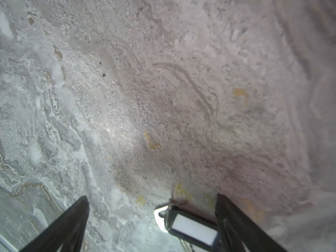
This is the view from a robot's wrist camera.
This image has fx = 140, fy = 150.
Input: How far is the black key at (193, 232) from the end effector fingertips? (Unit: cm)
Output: 4.4
